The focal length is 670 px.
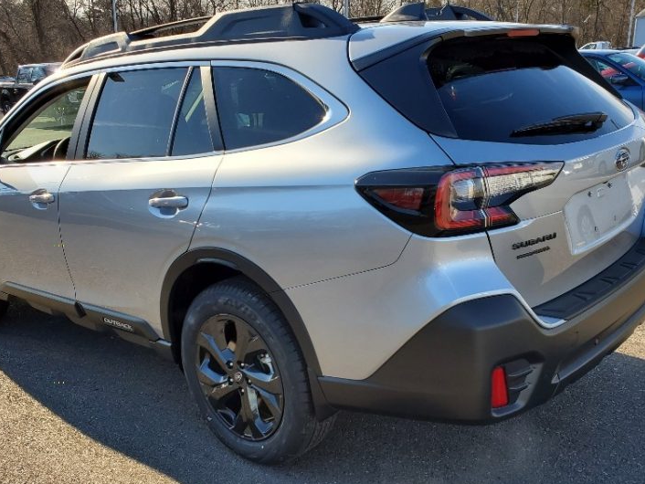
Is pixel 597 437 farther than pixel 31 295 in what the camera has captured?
No

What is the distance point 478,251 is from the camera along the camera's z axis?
7.23 feet

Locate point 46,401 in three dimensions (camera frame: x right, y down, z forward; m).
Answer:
(-1.48, 0.85, 3.56)

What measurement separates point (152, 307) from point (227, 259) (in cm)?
65

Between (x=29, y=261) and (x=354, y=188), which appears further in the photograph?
(x=29, y=261)

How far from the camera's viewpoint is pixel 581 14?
3045 inches

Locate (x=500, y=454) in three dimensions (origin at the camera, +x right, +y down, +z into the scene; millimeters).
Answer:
(763, 913, 2900)

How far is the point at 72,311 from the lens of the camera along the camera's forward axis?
3.61 metres

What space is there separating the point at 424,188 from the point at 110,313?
1.89 m

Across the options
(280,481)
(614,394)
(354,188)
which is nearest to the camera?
(354,188)

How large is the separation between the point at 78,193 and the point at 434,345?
2.01 meters

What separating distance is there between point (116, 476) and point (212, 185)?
1.33m

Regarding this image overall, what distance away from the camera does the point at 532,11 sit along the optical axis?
78139 millimetres

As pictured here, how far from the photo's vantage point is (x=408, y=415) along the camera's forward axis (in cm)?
240

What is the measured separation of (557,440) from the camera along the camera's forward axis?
2964 mm

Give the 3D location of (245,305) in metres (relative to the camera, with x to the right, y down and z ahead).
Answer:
(-0.31, 0.25, 2.67)

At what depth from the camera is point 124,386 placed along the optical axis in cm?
369

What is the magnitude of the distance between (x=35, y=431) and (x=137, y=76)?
181 centimetres

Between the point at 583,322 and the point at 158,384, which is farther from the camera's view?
the point at 158,384

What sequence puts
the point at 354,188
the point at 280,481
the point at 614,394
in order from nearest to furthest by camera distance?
the point at 354,188 < the point at 280,481 < the point at 614,394

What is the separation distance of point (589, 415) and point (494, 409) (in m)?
1.13

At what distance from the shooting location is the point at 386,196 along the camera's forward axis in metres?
2.27

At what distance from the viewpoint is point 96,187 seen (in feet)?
10.6
